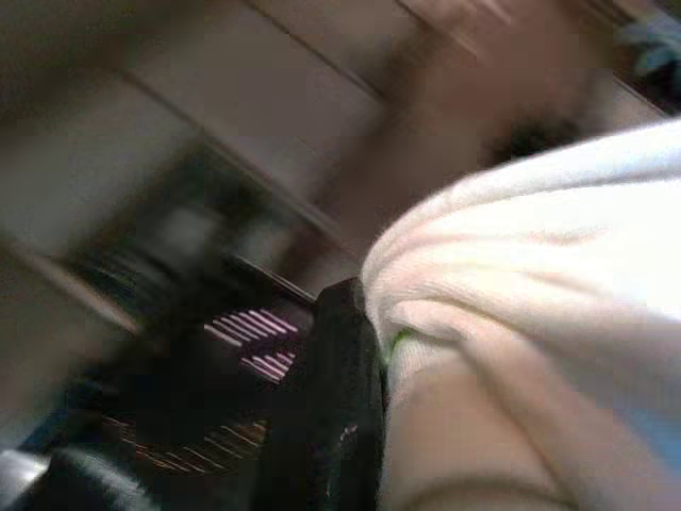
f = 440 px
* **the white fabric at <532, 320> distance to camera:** 6.0cm
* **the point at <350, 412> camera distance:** 6.0cm
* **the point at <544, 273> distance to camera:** 6.2cm
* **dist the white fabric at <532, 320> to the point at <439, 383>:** 1.6cm
